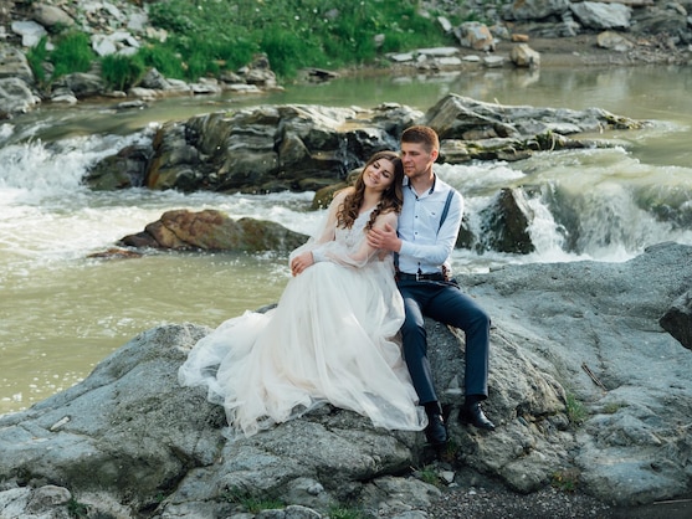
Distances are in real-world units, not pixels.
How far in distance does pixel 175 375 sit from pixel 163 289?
623cm

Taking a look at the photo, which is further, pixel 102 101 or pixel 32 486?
pixel 102 101

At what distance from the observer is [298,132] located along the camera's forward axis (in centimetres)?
1803

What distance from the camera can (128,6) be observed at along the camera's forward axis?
1205 inches

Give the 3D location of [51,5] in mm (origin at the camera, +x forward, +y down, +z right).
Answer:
(28537, -7413, -8590)

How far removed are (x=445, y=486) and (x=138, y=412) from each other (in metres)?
1.76

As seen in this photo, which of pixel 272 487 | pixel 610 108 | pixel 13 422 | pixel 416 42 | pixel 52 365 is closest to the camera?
pixel 272 487

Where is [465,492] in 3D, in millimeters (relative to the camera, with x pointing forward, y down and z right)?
(5113, 1218, 624)

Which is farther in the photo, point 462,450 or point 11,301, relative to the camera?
point 11,301

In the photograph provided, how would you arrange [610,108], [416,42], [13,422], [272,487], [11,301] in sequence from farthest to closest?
[416,42]
[610,108]
[11,301]
[13,422]
[272,487]

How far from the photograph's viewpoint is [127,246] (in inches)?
542

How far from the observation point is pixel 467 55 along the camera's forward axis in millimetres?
34122

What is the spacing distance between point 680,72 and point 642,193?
17.3m

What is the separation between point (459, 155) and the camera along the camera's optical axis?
17.0m

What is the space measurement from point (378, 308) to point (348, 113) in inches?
592

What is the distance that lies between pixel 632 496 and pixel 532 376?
952 mm

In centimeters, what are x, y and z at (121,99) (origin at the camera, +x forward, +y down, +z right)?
(2535, -414, -583)

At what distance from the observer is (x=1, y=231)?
15.0m

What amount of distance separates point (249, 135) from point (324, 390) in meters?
13.4

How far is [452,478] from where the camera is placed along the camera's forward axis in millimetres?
5199

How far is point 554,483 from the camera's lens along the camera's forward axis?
17.1 feet

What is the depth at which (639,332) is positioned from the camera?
6.98 metres

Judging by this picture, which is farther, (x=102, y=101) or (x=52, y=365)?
(x=102, y=101)
